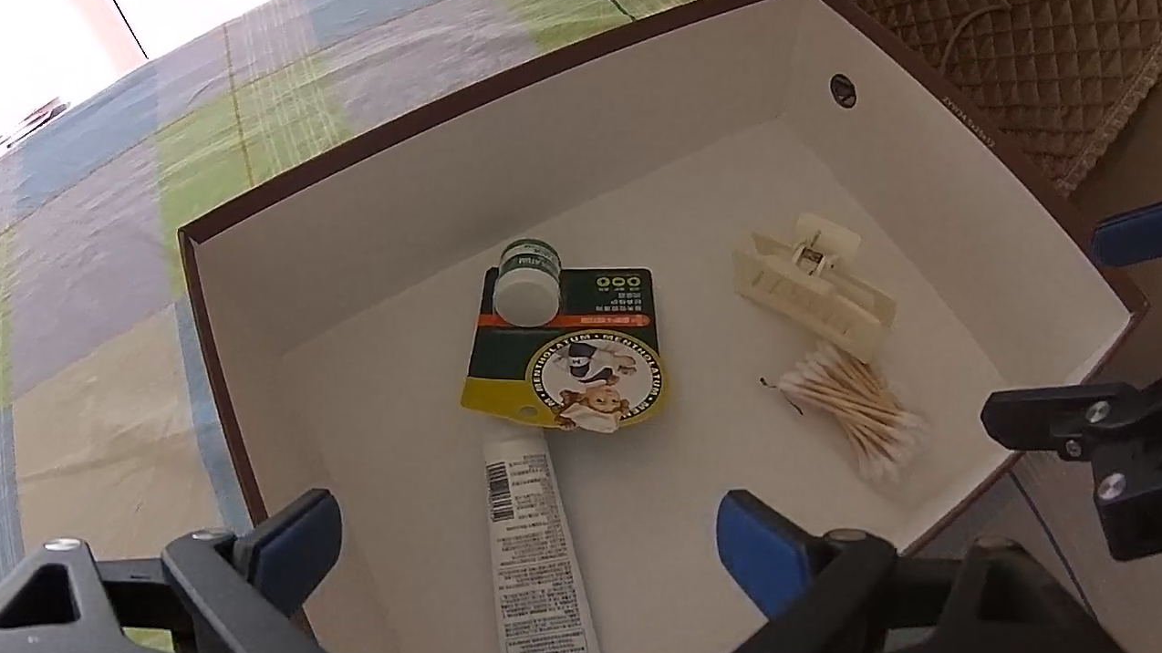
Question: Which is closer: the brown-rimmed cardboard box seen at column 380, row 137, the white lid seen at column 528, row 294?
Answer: brown-rimmed cardboard box

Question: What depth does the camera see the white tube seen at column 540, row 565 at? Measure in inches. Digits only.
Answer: 11.1

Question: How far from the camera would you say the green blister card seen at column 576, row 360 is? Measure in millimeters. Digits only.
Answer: 321

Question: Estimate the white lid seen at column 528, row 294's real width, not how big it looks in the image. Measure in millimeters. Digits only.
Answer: 31

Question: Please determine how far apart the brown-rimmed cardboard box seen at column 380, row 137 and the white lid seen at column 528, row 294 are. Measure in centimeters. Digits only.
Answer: 10.2

